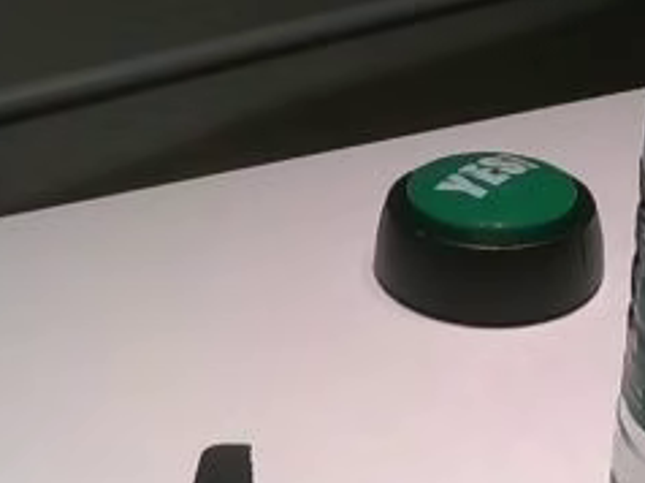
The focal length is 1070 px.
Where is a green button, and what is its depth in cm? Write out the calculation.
Pixel: (489, 196)
Edges: (410, 196), (578, 196)
Size in pixels = 578 - 410 = 168 px
Actual size ≈ 6.2 cm
Distance = focal length · actual size / size in pixels = 1070 · 6.2 / 168 = 39.5 cm
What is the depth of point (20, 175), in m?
0.88
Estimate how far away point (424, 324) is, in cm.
37.9
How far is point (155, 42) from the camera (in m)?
0.90
